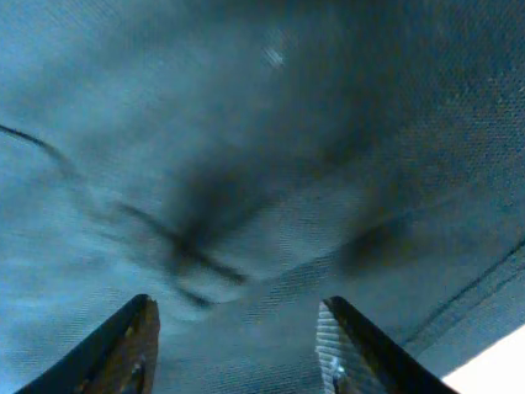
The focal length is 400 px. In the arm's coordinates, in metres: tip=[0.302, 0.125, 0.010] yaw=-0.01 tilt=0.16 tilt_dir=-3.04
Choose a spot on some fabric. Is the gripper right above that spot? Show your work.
Fabric: pixel (244, 134)
Going straight down, the gripper lands at: (248, 261)
Gap right in the image: about -0.001 m
Gap up in the image: about 0.039 m
Image right, in the arm's axes = (cos(yaw), sin(yaw)) = (cos(-0.01), sin(-0.01)) = (1.000, -0.010)
Image up, in the arm's axes = (-sin(yaw), cos(yaw)) = (0.010, 1.000)
Move = gap right * image right + gap up * image up = -0.001 * (1.000, -0.010) + 0.039 * (0.010, 1.000) = (-0.001, 0.039) m
Target = tip + move = (0.302, 0.125) + (-0.001, 0.039) = (0.301, 0.164) m
Length of the move = sqrt((-0.001)^2 + 0.039^2) = 0.039 m
Lined up (within 0.02 m)? 0.039 >= 0.02, so no
